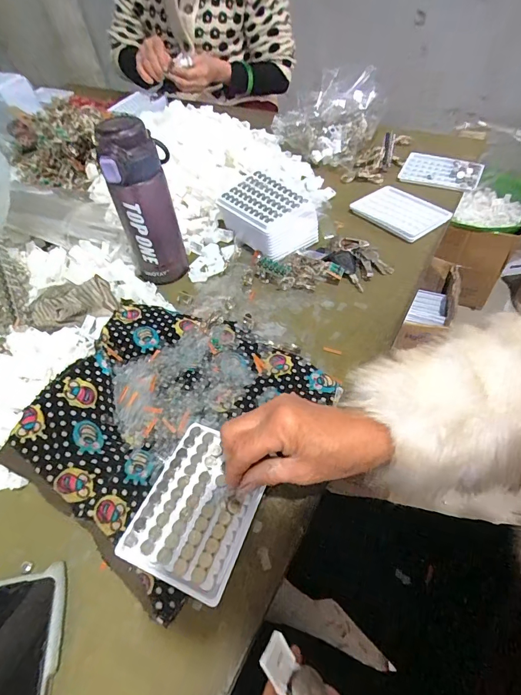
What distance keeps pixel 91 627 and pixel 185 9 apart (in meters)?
1.294

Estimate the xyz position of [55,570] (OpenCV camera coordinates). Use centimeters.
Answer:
(-17.0, 18.5, 31.9)

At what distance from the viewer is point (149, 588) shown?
0.306m

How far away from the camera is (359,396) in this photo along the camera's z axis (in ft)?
1.060

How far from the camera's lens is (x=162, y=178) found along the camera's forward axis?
0.482m

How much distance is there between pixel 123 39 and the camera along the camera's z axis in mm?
1103

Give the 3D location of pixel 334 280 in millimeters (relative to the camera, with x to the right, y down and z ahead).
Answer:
(101, -91, 524)

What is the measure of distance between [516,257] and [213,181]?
142.6 centimetres

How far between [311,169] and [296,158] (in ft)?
0.192

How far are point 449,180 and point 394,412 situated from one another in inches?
21.38

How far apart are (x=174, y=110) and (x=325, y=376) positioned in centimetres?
58.3

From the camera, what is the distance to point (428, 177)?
2.216 ft

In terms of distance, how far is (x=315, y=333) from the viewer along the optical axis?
47.9 cm

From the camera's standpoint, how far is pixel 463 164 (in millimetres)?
672

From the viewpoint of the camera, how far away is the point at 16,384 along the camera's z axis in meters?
0.420

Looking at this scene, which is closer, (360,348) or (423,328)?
(360,348)

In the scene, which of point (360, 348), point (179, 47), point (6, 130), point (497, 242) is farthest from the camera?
point (497, 242)

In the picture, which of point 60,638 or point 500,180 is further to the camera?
point 500,180

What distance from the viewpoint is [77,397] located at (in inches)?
15.25

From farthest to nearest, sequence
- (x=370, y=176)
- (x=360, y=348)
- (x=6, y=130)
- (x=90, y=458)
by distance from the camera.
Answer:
(x=6, y=130) → (x=370, y=176) → (x=360, y=348) → (x=90, y=458)

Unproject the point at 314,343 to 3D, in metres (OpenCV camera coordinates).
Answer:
(0.066, -0.005, 0.464)

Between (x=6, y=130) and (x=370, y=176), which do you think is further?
(x=6, y=130)

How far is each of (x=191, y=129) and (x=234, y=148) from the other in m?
0.084
